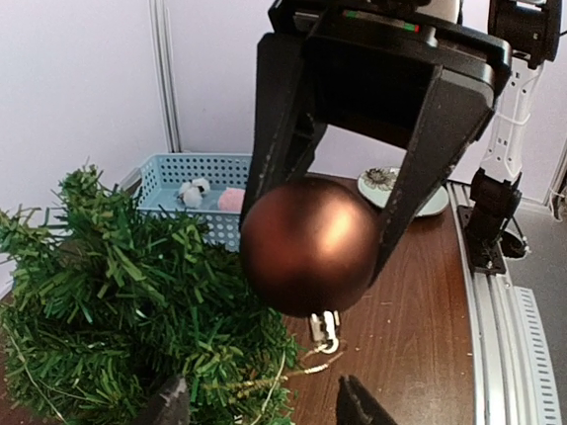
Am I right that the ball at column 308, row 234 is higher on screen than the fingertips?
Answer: yes
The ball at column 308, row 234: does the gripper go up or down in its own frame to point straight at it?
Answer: up
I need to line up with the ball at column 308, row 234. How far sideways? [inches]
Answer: right 0.5 inches
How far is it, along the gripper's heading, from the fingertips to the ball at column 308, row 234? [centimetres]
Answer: 2.0 centimetres
